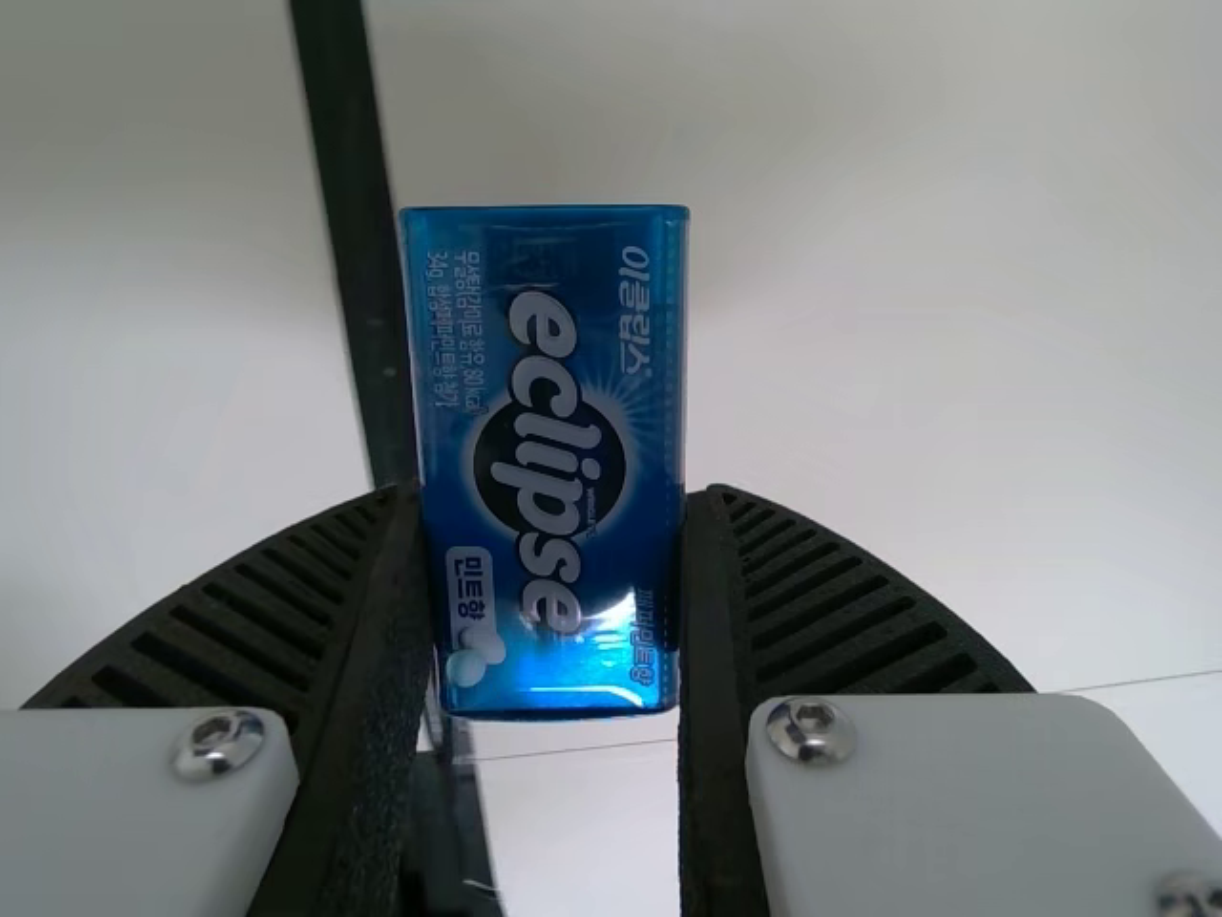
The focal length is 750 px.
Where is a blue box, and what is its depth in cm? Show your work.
Position in the image: (545, 310)
Opposite edges: (544, 207), (544, 717)
Size in the image = 717 − 207 = 510 px
Actual size ≈ 7.2 cm
Distance = focal length × actual size ÷ size in the image = 750 × 7.2 ÷ 510 = 10.6 cm
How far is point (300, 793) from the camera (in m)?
0.064
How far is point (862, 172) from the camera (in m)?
0.203
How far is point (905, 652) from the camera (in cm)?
8.0
